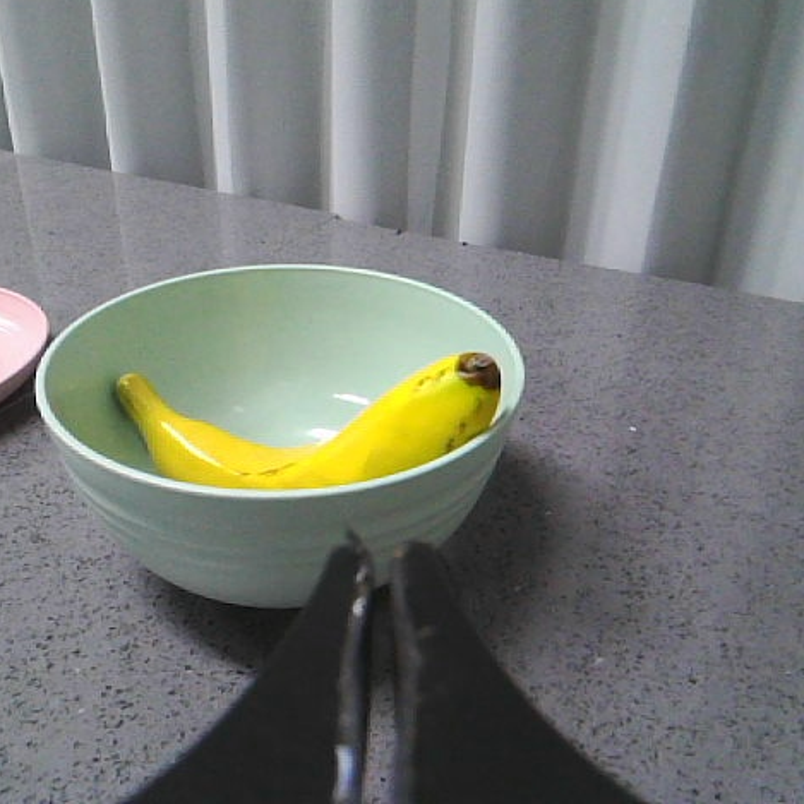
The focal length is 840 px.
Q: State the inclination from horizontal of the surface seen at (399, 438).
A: approx. 61 deg
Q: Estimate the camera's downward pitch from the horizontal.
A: approx. 30 deg
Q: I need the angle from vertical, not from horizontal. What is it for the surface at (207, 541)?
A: approx. 12 deg
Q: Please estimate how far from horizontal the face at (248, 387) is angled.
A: approx. 59 deg
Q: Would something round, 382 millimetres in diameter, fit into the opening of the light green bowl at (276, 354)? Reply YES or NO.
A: NO
